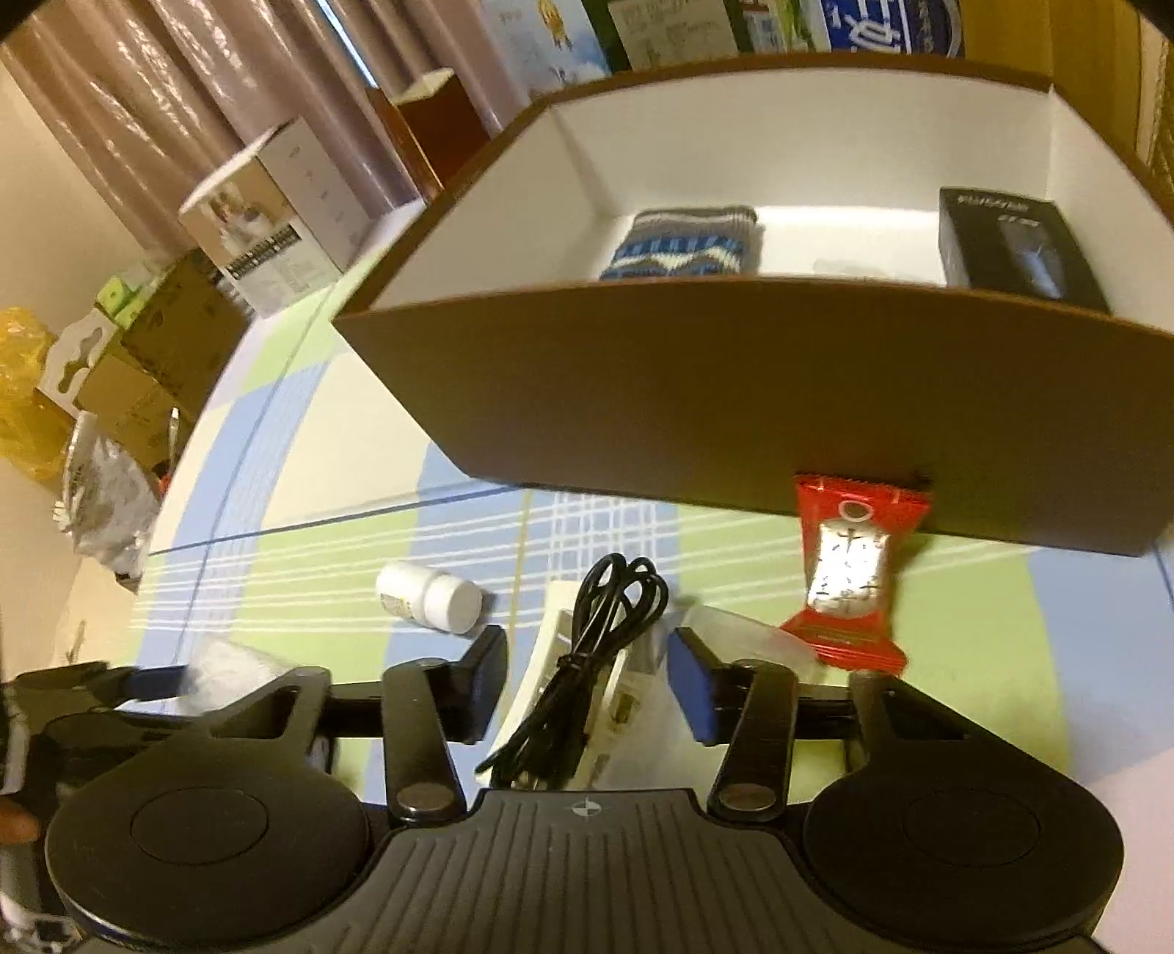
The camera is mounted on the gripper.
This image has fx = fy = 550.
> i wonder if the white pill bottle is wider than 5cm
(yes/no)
No
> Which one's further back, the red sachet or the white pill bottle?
The white pill bottle
